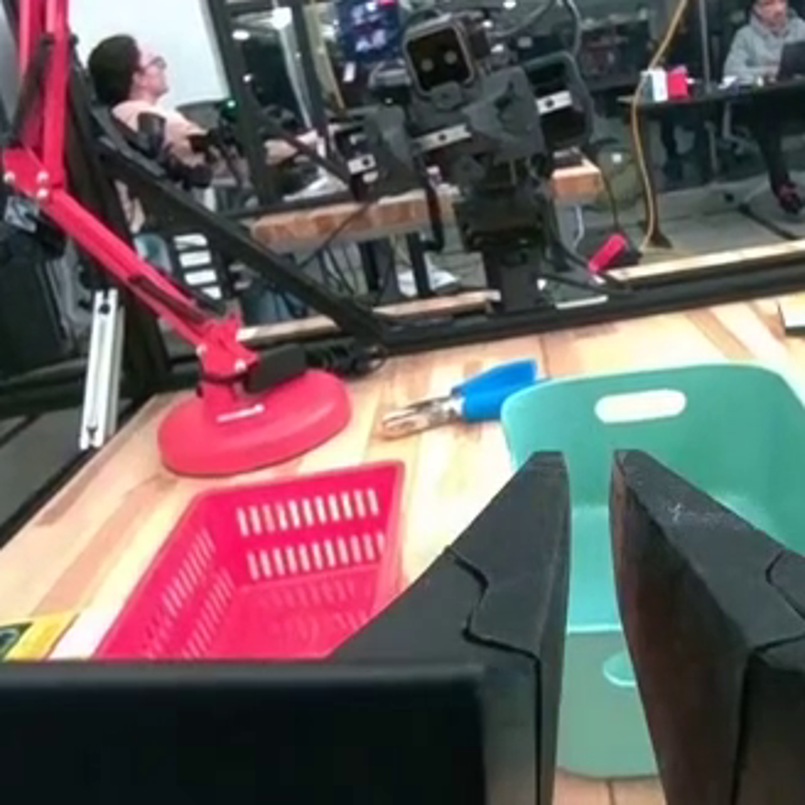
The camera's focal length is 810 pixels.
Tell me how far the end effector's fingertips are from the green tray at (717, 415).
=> 32.3 cm
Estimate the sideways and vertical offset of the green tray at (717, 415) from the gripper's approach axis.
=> right by 8.9 cm, down by 11.8 cm
